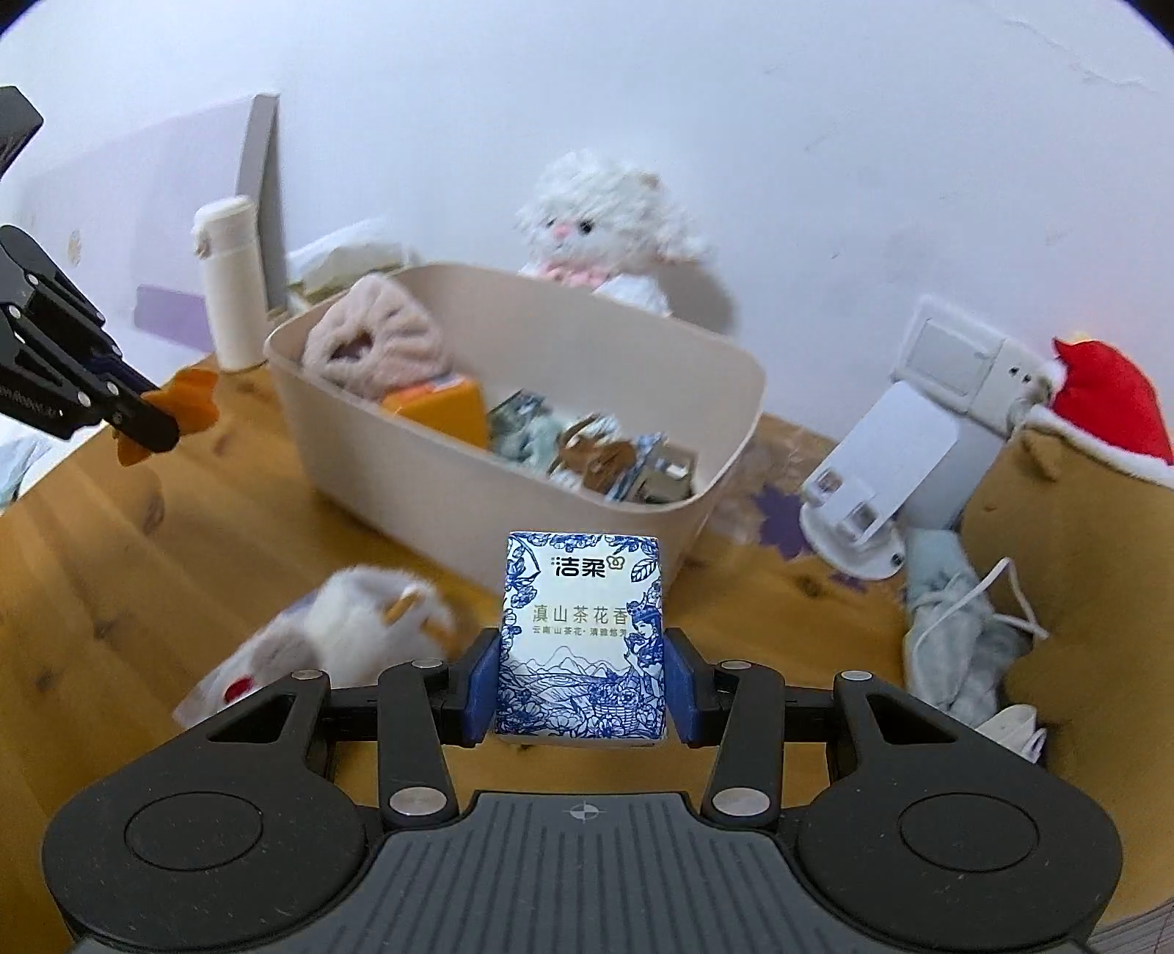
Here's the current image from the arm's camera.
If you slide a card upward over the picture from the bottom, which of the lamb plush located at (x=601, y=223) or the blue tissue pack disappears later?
The lamb plush.
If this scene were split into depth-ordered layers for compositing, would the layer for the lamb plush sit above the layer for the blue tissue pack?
No.
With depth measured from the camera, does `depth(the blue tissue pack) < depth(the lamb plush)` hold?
Yes.
